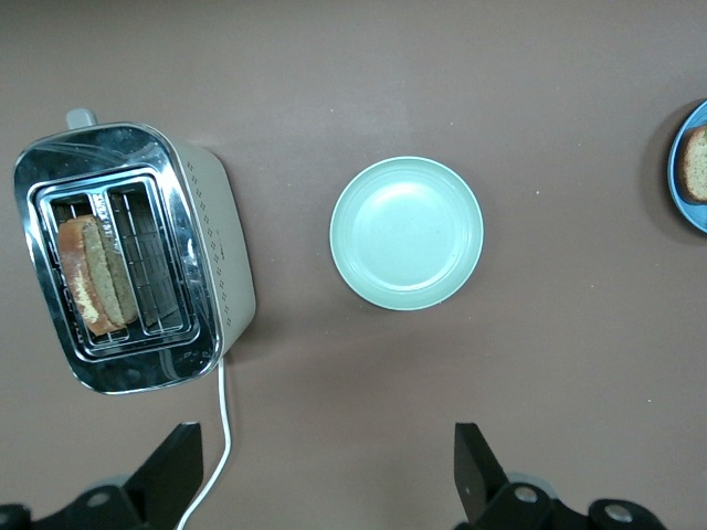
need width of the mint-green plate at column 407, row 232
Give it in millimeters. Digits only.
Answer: 201
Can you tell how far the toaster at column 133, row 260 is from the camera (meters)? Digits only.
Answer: 0.406
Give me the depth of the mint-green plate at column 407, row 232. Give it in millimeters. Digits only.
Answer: 569
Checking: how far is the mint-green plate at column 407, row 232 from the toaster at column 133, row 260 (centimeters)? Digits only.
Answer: 32.6
